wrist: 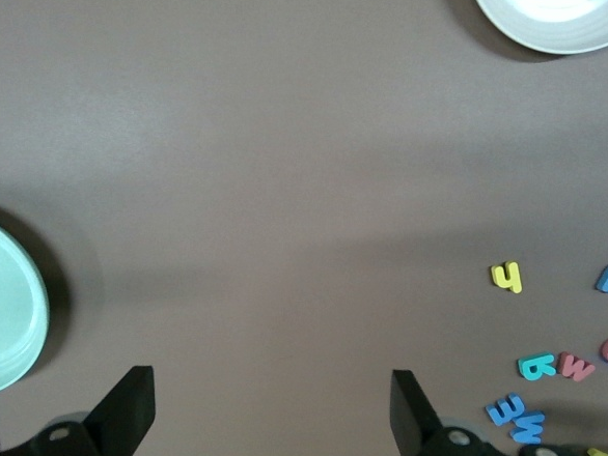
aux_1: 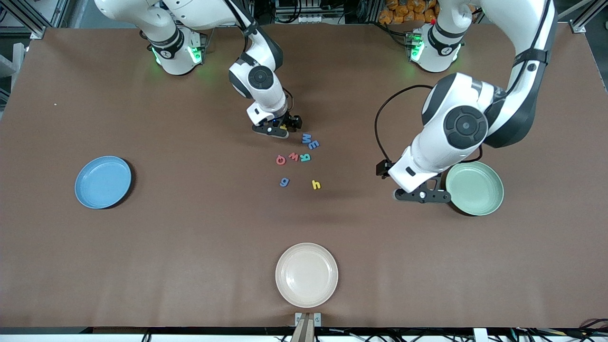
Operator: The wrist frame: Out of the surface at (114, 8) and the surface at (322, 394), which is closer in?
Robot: the surface at (114, 8)
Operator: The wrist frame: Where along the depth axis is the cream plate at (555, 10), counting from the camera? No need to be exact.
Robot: 14 inches
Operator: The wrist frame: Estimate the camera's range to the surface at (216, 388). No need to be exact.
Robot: 17 inches
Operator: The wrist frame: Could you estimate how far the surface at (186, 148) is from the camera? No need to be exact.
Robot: 15 inches
